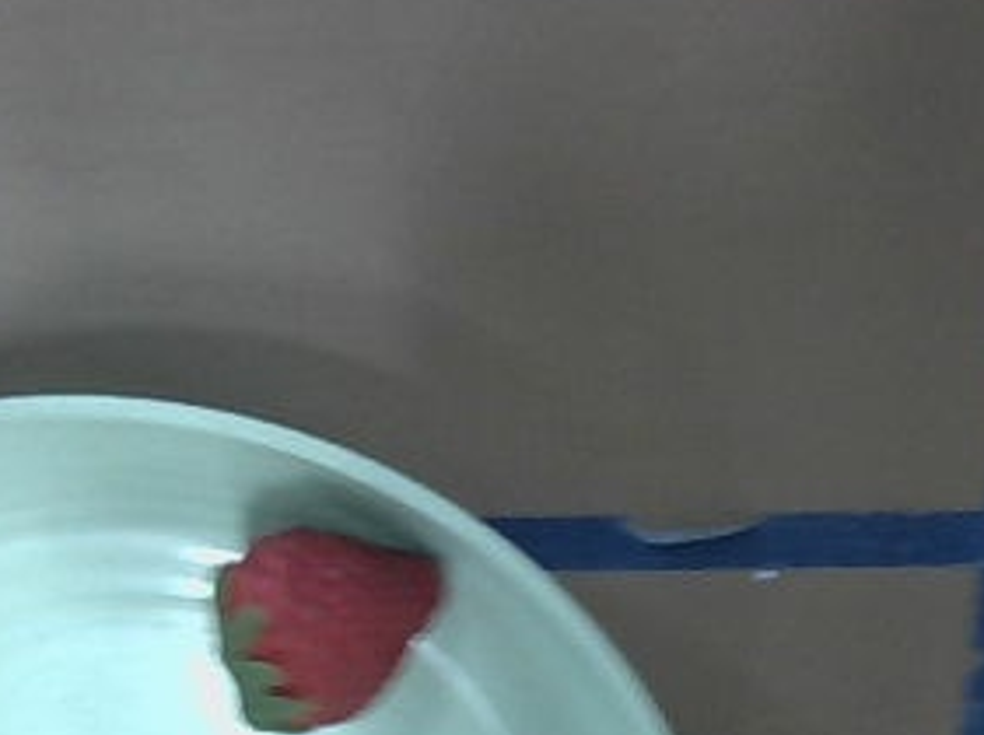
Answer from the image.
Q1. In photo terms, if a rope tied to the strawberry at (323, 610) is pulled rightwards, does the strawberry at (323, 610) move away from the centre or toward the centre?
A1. Toward the centre

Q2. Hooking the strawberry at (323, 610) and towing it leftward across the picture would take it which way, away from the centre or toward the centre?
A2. Away from the centre

